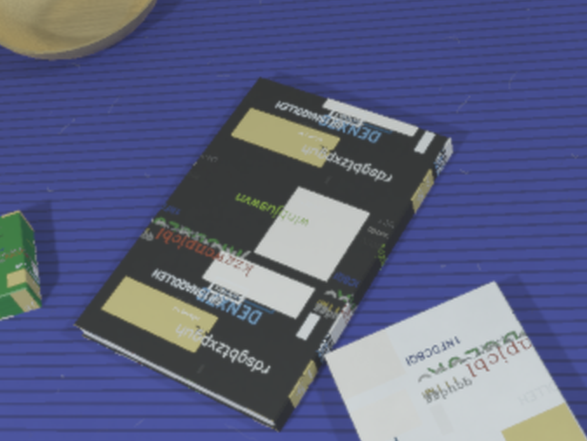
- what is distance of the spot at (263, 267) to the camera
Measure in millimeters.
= 720
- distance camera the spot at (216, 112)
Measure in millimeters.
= 837
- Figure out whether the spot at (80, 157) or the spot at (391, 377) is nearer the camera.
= spot at (391, 377)
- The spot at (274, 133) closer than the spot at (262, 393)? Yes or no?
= No.
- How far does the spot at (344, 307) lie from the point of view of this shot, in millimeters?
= 689
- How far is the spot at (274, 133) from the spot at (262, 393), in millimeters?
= 215
